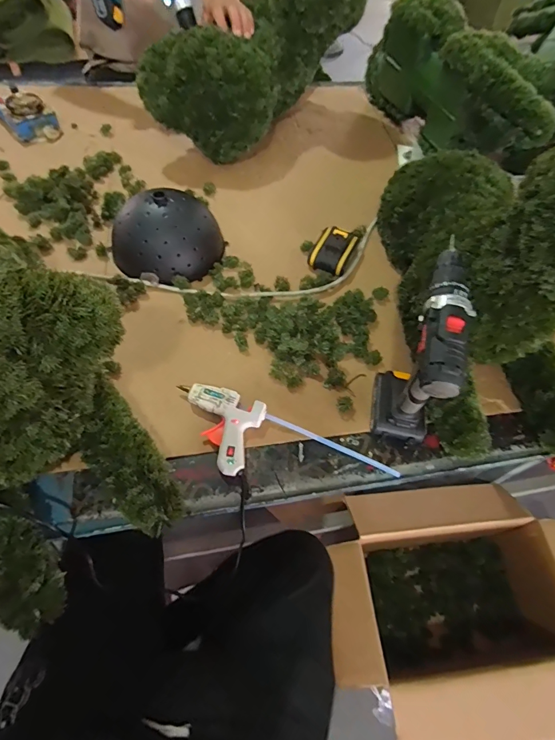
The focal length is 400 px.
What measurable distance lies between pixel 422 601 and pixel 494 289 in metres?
0.971

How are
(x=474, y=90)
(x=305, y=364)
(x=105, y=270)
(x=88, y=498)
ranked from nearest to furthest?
1. (x=88, y=498)
2. (x=305, y=364)
3. (x=105, y=270)
4. (x=474, y=90)

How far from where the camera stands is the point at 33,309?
34.4cm

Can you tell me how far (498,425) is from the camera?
63.8 centimetres

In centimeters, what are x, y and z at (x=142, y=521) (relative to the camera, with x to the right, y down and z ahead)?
(-15.7, 17.6, 46.6)

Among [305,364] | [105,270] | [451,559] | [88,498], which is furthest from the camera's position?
[451,559]

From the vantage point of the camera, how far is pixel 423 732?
88.6 cm

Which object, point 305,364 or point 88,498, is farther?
point 305,364

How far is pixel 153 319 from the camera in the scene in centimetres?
69.7

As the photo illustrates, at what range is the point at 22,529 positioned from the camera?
454 mm

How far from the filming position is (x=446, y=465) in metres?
0.594

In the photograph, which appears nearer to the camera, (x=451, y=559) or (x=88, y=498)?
(x=88, y=498)

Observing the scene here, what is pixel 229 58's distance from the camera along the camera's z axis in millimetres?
815

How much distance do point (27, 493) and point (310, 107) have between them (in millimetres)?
1216

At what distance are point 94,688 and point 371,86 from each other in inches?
59.01

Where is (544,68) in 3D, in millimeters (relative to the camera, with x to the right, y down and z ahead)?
(587, -664, 880)

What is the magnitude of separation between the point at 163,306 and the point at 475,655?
117.5 centimetres

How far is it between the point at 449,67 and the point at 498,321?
0.686 metres

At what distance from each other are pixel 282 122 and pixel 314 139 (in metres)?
0.121

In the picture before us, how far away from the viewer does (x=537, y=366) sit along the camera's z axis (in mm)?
638

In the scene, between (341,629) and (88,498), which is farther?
(341,629)

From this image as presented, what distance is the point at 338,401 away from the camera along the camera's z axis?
609 mm

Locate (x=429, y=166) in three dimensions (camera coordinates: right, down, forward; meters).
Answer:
(0.282, -0.377, 0.741)
